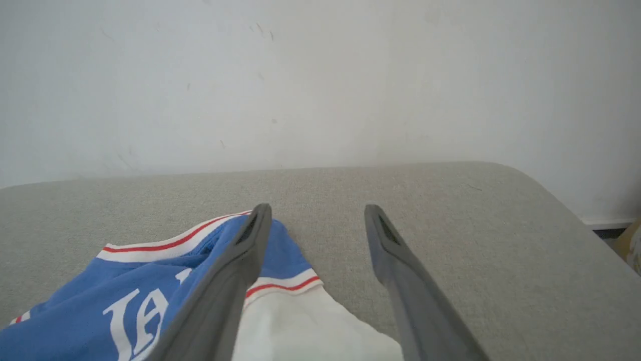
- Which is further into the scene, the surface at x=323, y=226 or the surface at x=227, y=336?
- the surface at x=323, y=226
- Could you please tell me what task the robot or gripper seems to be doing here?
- It seems to be handling a piece of clothing, perhaps to fold or pick it up.
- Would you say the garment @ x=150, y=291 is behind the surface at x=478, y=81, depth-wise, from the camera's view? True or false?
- false
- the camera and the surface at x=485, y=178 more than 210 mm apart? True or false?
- true
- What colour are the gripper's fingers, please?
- The gripper's fingers are dark grey.
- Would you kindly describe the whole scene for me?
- Two gripper fingers reach up from the bottom of the view over a flat, speckled grey-beige surface. A blue and white fabric item with red-striped trim and white lettering lies towards the lower left. Behind the surface is a plain, pale wall with a few faint marks, and part of a brownish object shows at the right edge.
